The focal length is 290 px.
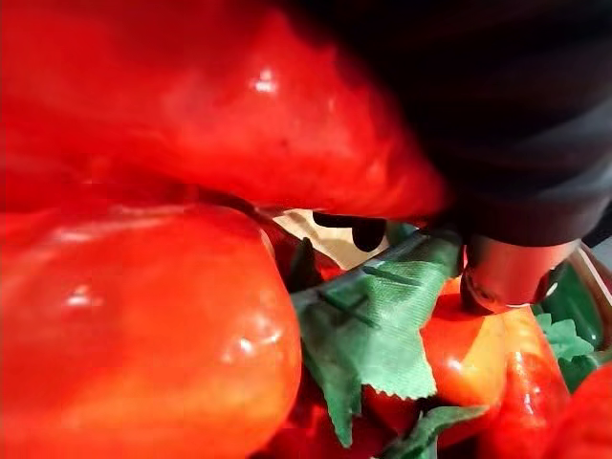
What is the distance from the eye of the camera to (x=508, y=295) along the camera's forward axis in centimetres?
8.0

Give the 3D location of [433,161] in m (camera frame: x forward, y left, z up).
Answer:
(0.065, -0.027, 0.017)

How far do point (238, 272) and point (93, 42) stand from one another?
0.043m

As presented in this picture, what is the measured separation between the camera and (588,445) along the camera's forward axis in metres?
0.065

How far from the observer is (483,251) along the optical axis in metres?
0.074

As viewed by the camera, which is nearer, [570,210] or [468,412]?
[570,210]

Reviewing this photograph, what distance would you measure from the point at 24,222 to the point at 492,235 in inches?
3.68

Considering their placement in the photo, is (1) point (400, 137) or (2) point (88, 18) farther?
(1) point (400, 137)

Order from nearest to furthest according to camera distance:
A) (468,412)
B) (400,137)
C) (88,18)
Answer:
(88,18) < (400,137) < (468,412)

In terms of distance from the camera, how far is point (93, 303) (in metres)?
0.047

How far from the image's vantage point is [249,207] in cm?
7.2

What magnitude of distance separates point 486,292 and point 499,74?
5.9 centimetres

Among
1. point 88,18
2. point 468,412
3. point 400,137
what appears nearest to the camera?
point 88,18

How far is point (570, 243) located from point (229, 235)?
0.257 ft

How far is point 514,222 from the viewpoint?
0.065m

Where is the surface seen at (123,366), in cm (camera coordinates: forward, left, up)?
(4.7, 3.1, -2.1)

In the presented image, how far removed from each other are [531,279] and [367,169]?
0.053m

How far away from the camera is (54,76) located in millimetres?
42

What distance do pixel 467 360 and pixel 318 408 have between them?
4.5 centimetres

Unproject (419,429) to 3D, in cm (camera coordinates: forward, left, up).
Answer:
(8.6, -3.2, -5.8)

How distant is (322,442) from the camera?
0.080 meters

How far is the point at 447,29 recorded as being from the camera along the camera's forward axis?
0.049 m
